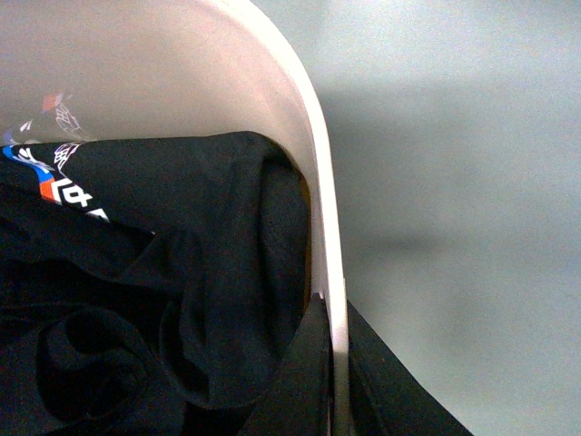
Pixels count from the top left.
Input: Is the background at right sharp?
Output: No, the grey area at right looks blurry and lacks detail.
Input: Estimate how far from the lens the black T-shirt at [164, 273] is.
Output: I'd estimate 220 millimetres.
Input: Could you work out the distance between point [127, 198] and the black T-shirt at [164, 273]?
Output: Roughly 50 millimetres in a straight line.
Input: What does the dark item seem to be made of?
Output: It seems to be made of soft fabric.
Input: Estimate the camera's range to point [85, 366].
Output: Point [85, 366] sits about 213 millimetres away.
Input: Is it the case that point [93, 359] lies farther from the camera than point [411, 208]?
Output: No.
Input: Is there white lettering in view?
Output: Yes, at the left.
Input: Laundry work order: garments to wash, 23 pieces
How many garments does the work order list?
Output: The work order lists 23 pieces.
